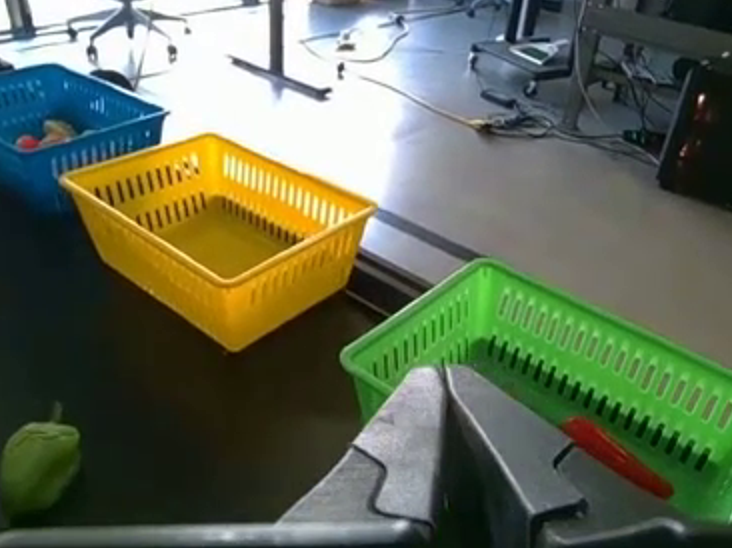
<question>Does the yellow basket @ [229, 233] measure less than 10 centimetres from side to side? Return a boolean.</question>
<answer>False</answer>
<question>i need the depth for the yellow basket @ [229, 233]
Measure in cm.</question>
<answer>Around 42.9 centimetres.</answer>
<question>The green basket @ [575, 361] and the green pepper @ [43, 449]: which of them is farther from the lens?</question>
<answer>The green basket.</answer>
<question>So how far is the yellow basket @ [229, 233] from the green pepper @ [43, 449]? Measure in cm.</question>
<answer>Around 20.2 centimetres.</answer>
